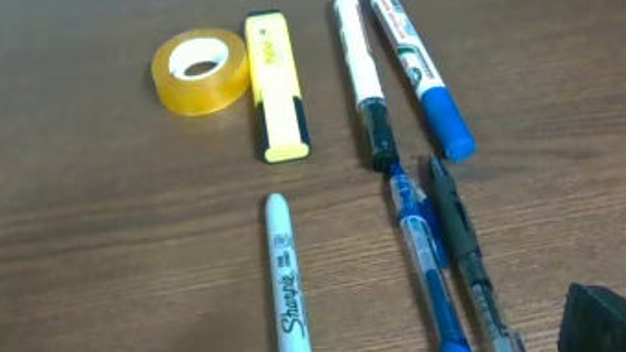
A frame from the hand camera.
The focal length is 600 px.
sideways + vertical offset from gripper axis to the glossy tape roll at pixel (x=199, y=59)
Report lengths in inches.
The alignment correction needed for the glossy tape roll at pixel (x=199, y=59) in the gripper's frame is 1.9 inches left and 2.2 inches down.
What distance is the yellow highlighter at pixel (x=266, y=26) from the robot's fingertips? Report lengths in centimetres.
27.8 centimetres in a straight line.
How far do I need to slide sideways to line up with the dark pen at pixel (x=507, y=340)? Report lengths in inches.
3.3 inches right, approximately.
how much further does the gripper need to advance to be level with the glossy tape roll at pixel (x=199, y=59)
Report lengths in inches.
Estimated 10.0 inches.
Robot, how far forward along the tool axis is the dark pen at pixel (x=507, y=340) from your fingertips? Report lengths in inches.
Close to 3.6 inches.
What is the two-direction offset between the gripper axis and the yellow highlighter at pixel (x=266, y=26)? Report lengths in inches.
The gripper should go 0.4 inches left and 1.6 inches down.
